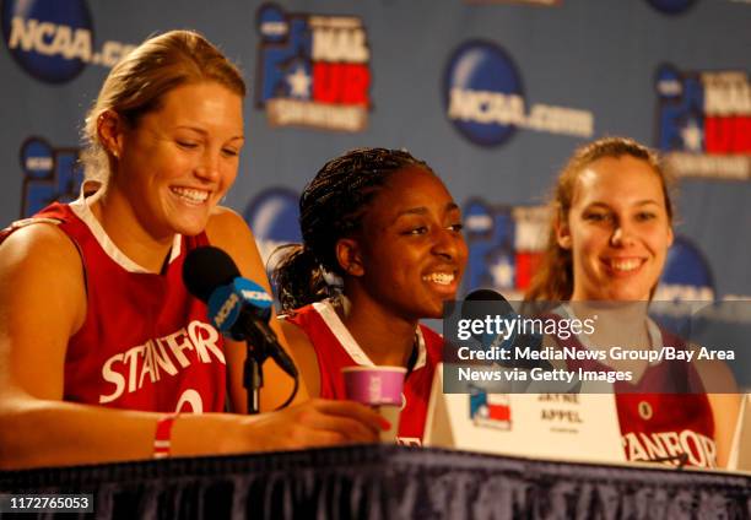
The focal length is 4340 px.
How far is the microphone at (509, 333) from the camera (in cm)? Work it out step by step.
Opposite edges: (470, 292), (544, 367)
Physical size parallel to the image plane ≈ 11.9 cm
Apparent size = √((544 − 470)² + (367 − 292)²) = 105 px
Depth = focal length × physical size ÷ apparent size = 4340 × 11.9 ÷ 105 = 491.9 cm
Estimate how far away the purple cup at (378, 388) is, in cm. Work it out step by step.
Opposite edges: (343, 384), (404, 385)
Physical size parallel to the image plane ≈ 6.3 cm
Apparent size = √((404 − 343)² + (385 − 384)²) = 61 px
Depth = focal length × physical size ÷ apparent size = 4340 × 6.3 ÷ 61 = 448.2 cm
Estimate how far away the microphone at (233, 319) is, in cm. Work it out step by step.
Opposite edges: (183, 264), (297, 373)
Physical size parallel to the image plane ≈ 16.8 cm
Apparent size = √((297 − 183)² + (373 − 264)²) = 158 px
Depth = focal length × physical size ÷ apparent size = 4340 × 16.8 ÷ 158 = 461.5 cm
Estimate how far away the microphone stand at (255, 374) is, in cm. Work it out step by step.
Opposite edges: (258, 334), (252, 414)
Physical size parallel to the image plane ≈ 8.5 cm
Apparent size = √((258 − 252)² + (414 − 334)²) = 80 px
Depth = focal length × physical size ÷ apparent size = 4340 × 8.5 ÷ 80 = 461.1 cm
